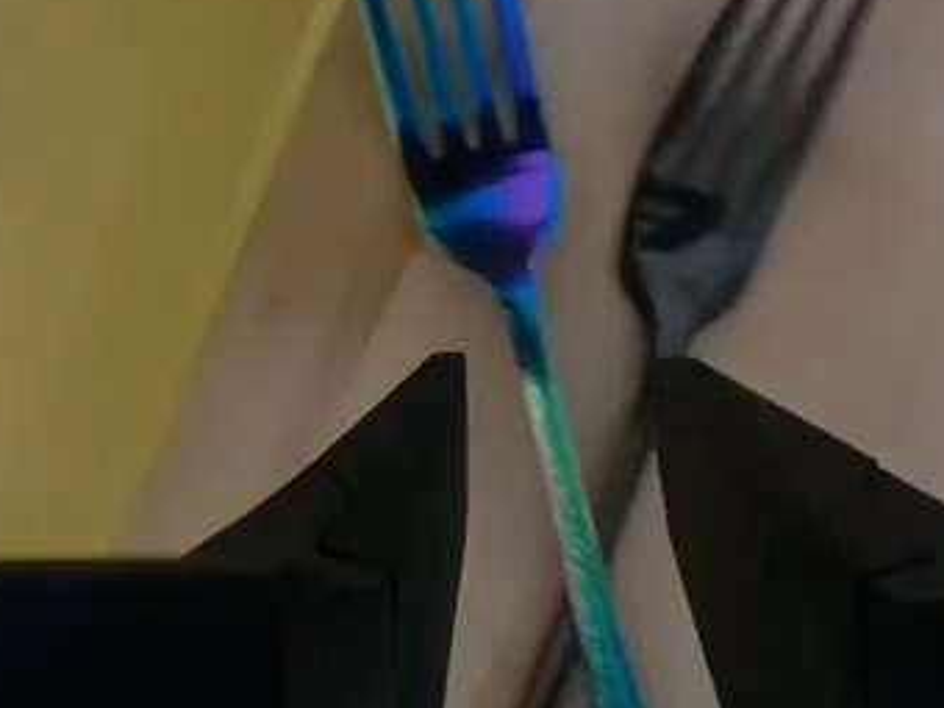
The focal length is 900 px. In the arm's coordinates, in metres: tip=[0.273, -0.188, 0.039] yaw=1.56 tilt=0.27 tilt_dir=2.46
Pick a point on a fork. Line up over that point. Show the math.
Fork: pixel (734, 137)
Spot straight below the gripper: (515, 323)
Gap right in the image ≈ 0.038 m
Gap up in the image ≈ 0.031 m
Image right, in the arm's axes = (cos(yaw), sin(yaw)) = (cos(1.56), sin(1.56)) = (0.011, 1.000)
Image up, in the arm's axes = (-sin(yaw), cos(yaw)) = (-1.000, 0.011)
Move = gap right * image right + gap up * image up = 0.038 * (0.011, 1.000) + 0.031 * (-1.000, 0.011) = (-0.031, 0.038) m
Goal = tip + move = (0.273, -0.188) + (-0.031, 0.038) = (0.242, -0.150) m
Distance to move = sqrt((-0.031)^2 + 0.038^2) = 0.049 m
Lined up before the move (within 0.02 m)? 0.049 >= 0.02, so no
